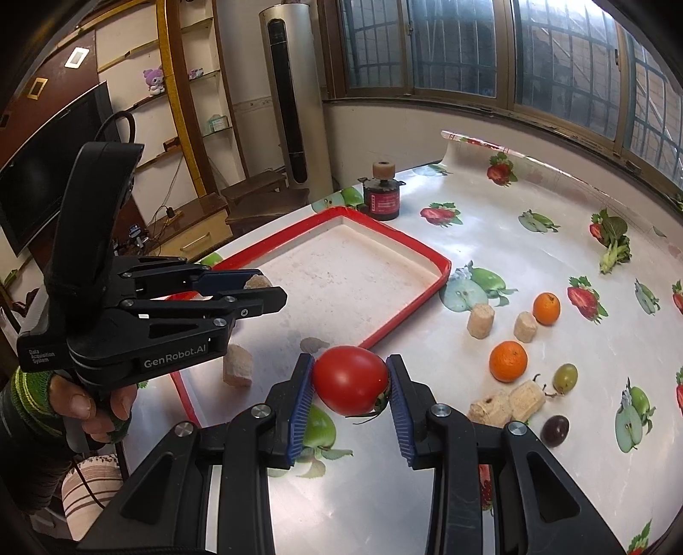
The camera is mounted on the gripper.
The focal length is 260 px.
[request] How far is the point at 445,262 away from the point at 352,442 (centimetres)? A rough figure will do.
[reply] About 21 cm.
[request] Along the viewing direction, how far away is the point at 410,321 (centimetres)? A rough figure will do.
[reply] About 26 cm.
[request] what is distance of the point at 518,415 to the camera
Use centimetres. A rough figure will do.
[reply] About 16 cm.
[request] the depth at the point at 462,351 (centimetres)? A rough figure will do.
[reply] About 23 cm.
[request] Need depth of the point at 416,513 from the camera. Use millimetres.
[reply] About 135 mm.
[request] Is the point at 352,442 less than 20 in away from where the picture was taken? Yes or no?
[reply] Yes.
